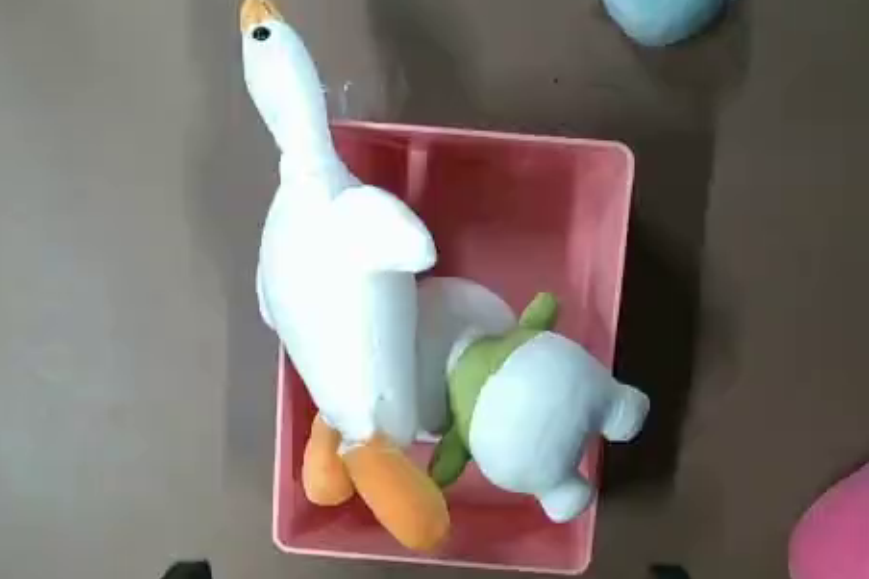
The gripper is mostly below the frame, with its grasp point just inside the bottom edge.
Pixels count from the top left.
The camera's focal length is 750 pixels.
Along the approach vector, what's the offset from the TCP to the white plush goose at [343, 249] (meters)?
0.303
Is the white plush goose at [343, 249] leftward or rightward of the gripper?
left
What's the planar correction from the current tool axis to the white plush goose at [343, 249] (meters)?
left 0.072 / up 0.057
